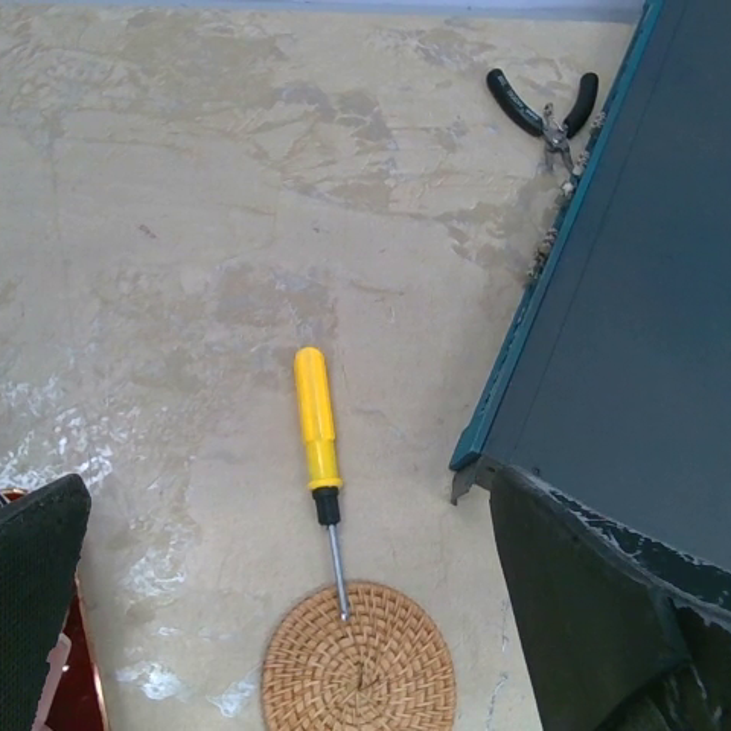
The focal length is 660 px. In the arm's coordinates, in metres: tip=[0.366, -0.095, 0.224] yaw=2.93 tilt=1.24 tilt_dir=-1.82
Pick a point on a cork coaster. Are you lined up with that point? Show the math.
Cork coaster: at (358, 658)
Spot straight below the gripper: (263, 577)
Gap right in the picture ≈ 0.049 m
Gap up in the picture ≈ -0.040 m
Picture right, in the arm's axes = (cos(yaw), sin(yaw)) = (cos(2.93), sin(2.93)) = (-0.978, 0.210)
Picture up, in the arm's axes = (-sin(yaw), cos(yaw)) = (-0.210, -0.978)
Move = gap right × picture right + gap up × picture up = 0.049 × (-0.978, 0.210) + (-0.040) × (-0.210, -0.978) = (-0.040, 0.049) m
Goal = tip + move = (0.366, -0.095) + (-0.040, 0.049) = (0.326, -0.046) m
Distance to move = √((-0.040)² + 0.049²) = 0.063 m
Lined up (within 0.02 m)? 0.063 ≥ 0.02, so no
